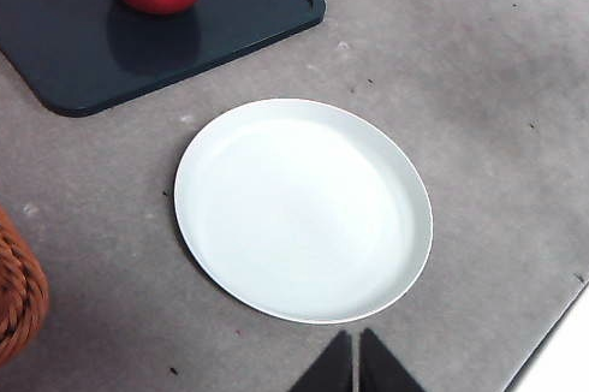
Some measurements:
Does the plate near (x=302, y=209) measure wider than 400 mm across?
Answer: No
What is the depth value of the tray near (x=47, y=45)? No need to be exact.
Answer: Somewhere near 406 mm.
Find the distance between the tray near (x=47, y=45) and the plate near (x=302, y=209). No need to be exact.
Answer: That's roughly 225 mm.
